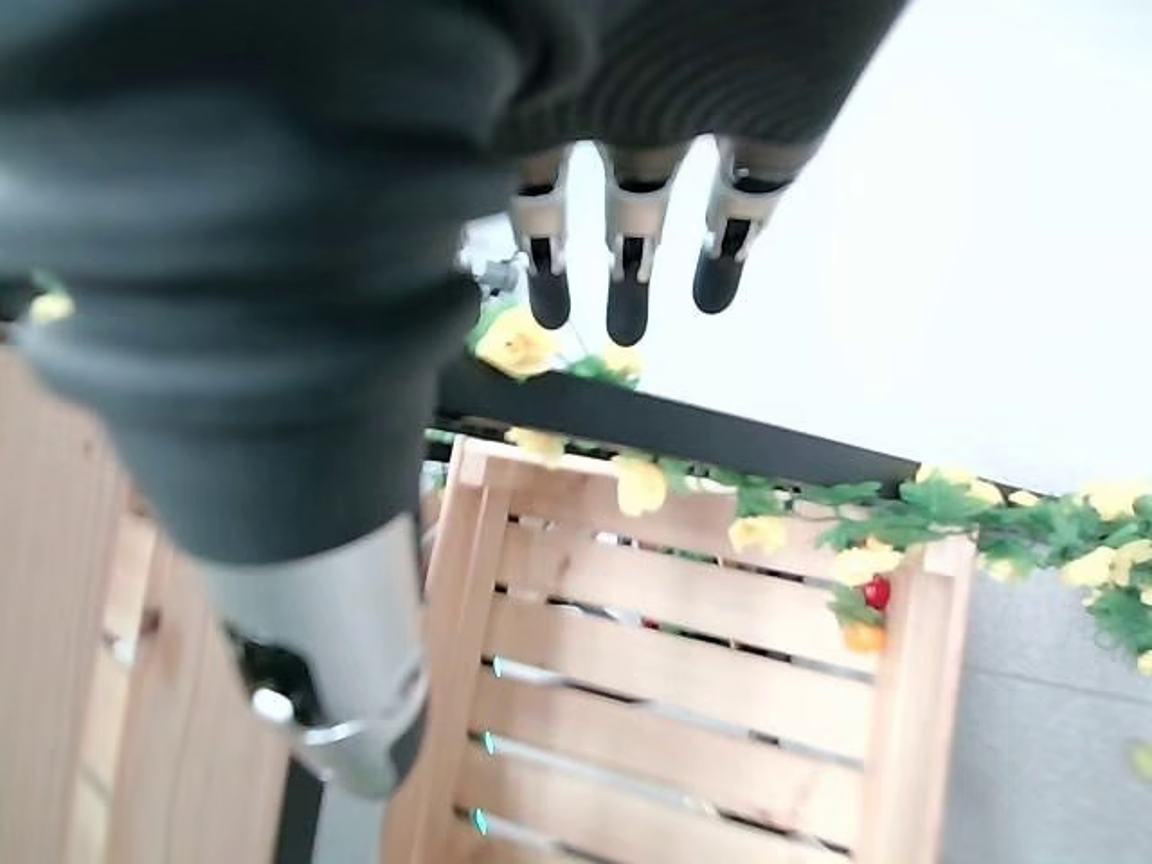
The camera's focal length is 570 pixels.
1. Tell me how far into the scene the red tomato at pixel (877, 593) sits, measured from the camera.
19.9 inches
